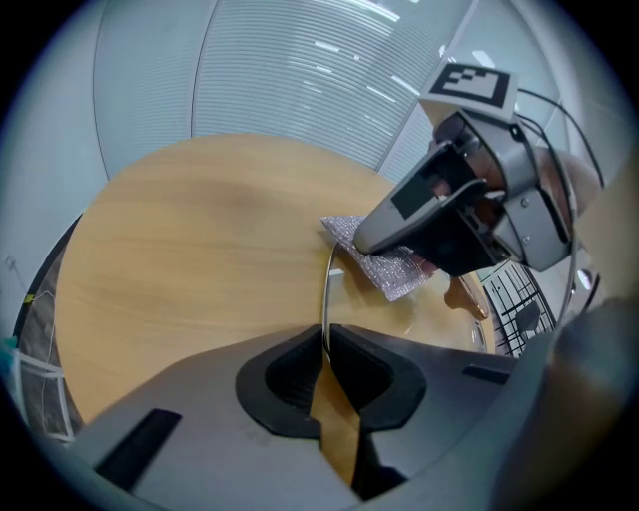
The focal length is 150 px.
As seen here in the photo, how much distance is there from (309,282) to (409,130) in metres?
0.885

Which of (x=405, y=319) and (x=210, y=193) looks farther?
(x=210, y=193)

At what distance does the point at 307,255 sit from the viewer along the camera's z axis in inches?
6.31

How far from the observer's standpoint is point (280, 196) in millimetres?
223

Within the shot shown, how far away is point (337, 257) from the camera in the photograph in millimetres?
175

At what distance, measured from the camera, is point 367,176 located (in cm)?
53.2

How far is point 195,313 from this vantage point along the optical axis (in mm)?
86

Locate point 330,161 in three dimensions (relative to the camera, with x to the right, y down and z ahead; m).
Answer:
(0.028, -0.335, 0.491)

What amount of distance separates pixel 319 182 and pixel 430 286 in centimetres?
29.7

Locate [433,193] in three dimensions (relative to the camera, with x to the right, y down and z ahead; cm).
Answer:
(6.7, -3.7, 7.5)

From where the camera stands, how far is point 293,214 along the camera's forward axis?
20.2 centimetres

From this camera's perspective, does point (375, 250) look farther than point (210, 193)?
No

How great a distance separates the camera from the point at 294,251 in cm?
15.9

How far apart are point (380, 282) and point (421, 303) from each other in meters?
0.103

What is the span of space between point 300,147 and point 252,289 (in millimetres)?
598

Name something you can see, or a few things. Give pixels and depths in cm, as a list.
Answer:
- cloth (389,264): 13.4 cm

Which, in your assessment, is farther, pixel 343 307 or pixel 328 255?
pixel 328 255

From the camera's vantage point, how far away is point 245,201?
18.7cm
